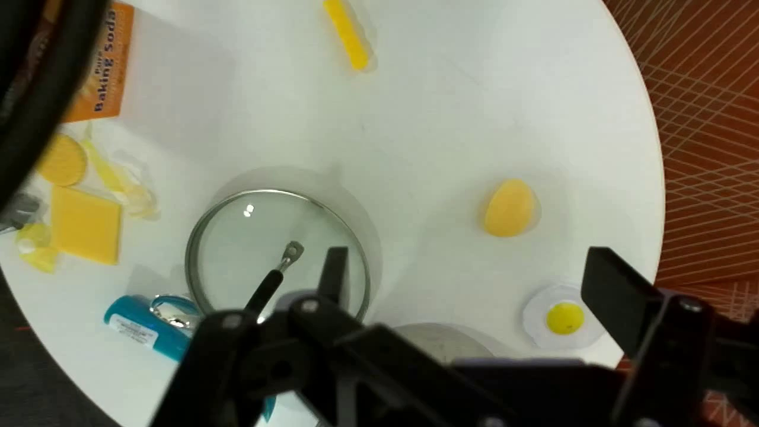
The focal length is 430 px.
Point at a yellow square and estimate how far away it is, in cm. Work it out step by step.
Location: (86, 226)
Edges: (51, 215), (118, 235)
Size in the image = sqrt((118 - 51)^2 + (235 - 215)^2) = 70 px
Real size: about 6.6 cm
Depth = focal length * real size / size in the image = 430 * 6.6 / 70 = 40.5 cm
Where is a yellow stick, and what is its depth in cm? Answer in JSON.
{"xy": [346, 35], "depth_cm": 32.5}
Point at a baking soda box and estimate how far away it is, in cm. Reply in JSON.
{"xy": [106, 66], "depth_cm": 33.1}
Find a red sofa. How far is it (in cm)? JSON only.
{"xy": [705, 166], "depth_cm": 60.4}
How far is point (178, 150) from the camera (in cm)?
37.5
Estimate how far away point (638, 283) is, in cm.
12.9
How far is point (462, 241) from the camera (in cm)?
37.3
